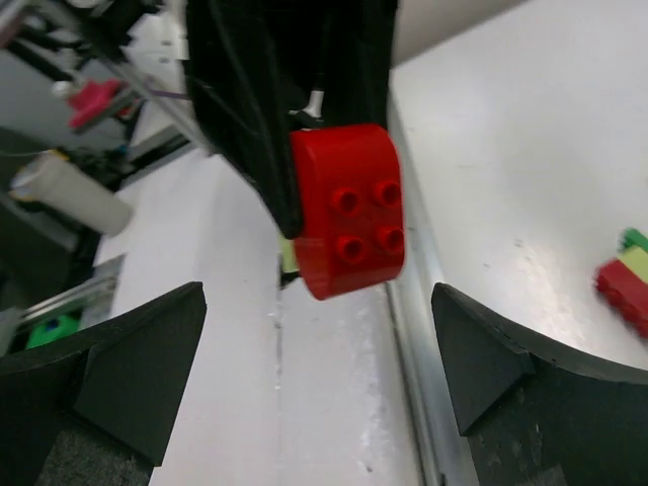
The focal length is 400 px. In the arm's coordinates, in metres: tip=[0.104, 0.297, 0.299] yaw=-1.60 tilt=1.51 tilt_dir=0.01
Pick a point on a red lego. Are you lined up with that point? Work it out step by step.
Red lego: pixel (349, 247)
Going straight down, the gripper lands at: (317, 291)
Error right in the picture ~ 0.021 m
Error up in the picture ~ 0.005 m
Picture right, in the arm's axes = (cos(yaw), sin(yaw)) = (cos(-1.60), sin(-1.60)) = (-0.029, -1.000)
Picture up, in the arm's axes = (-sin(yaw), cos(yaw)) = (1.000, -0.029)
Move = error right * picture right + error up * picture up = 0.021 * (-0.029, -1.000) + 0.005 * (1.000, -0.029) = (0.004, -0.021) m
Target = tip + move = (0.104, 0.297) + (0.004, -0.021) = (0.108, 0.276) m
Distance to move = sqrt(0.004**2 + (-0.021)**2) = 0.021 m
Lined up (within 0.02 m)? 0.021 >= 0.02, so no
